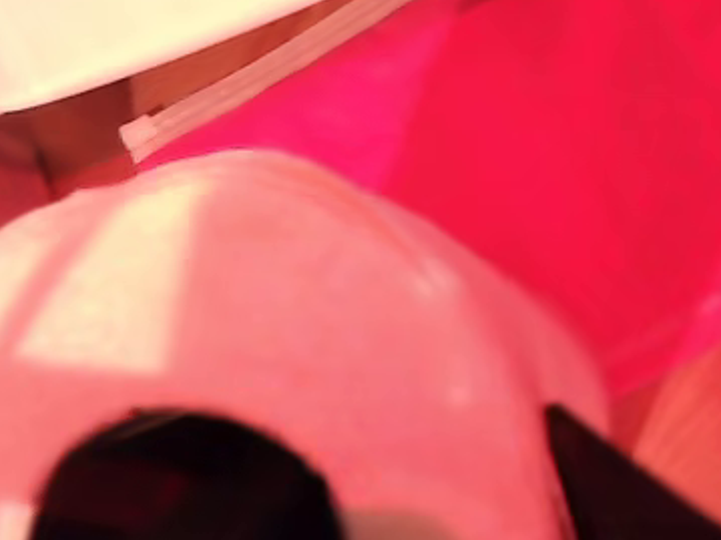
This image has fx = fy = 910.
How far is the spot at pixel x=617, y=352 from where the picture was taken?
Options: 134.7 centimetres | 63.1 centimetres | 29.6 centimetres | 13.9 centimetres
29.6 centimetres

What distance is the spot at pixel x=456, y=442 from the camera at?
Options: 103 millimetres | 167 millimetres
103 millimetres

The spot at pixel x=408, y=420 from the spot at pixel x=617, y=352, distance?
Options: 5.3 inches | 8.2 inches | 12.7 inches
8.2 inches

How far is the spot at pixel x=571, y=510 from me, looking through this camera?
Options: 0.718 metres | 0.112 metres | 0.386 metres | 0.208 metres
0.112 metres

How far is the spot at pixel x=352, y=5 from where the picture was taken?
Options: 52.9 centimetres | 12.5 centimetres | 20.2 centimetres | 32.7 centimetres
32.7 centimetres

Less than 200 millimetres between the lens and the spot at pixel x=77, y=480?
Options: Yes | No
Yes

